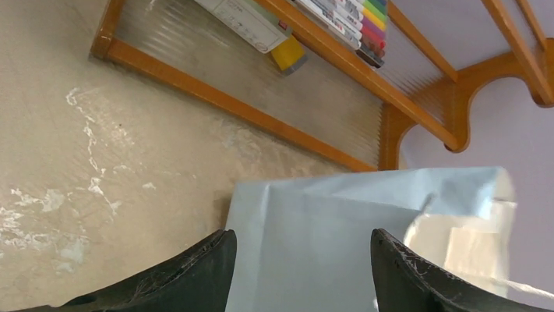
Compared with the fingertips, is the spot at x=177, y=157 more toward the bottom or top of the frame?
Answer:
Top.
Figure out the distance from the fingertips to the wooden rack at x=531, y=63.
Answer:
15.5 inches.
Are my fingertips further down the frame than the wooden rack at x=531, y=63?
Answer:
Yes.
